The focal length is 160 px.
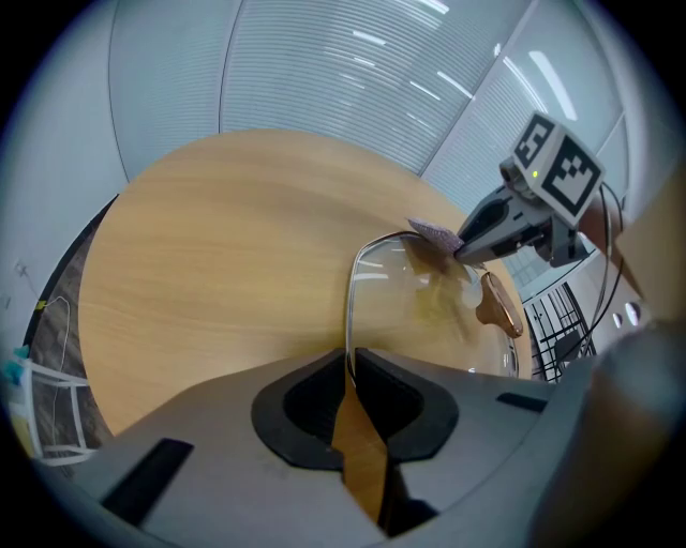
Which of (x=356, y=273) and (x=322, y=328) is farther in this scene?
(x=356, y=273)

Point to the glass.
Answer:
[429, 294]

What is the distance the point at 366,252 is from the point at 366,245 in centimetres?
1.2

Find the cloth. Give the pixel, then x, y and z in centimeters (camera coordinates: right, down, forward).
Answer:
[431, 232], at (11.1, -5.2, 19.5)

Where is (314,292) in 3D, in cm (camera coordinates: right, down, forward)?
(-2.9, 1.8, 14.1)

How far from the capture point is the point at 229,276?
0.121 metres

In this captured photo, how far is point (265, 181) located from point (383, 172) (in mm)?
384

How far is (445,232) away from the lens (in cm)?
18.3

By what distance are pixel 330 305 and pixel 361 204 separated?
0.201 m

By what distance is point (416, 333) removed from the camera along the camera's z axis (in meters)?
0.152

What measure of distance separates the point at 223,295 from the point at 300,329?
0.068 metres

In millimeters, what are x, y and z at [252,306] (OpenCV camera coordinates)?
(-74, 27, 114)

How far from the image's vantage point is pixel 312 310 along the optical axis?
130mm

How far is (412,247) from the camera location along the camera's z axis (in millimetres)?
241

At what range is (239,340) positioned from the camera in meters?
0.097

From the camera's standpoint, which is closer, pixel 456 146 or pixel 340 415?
pixel 340 415

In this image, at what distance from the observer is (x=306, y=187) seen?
244mm

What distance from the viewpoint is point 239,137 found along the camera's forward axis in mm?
323
